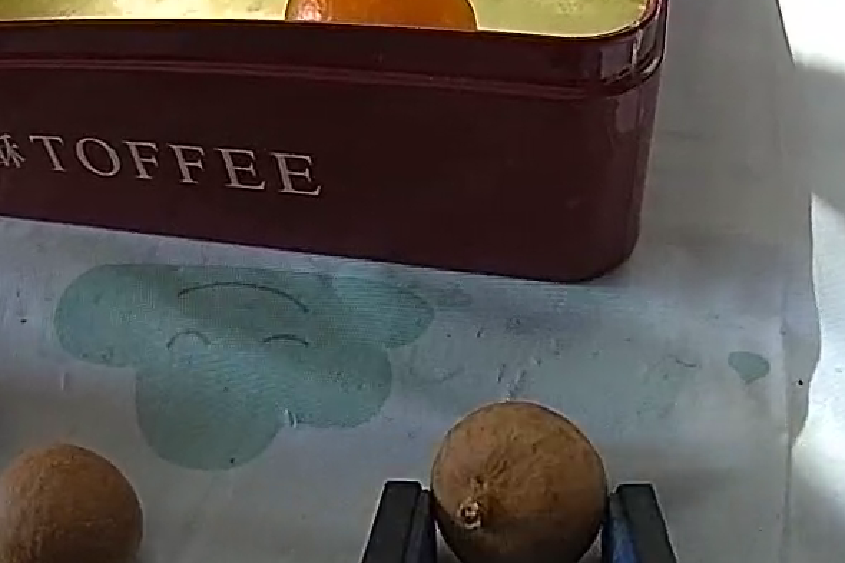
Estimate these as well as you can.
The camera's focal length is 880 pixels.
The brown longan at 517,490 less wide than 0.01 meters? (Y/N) N
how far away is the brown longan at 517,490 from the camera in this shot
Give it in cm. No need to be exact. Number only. 11
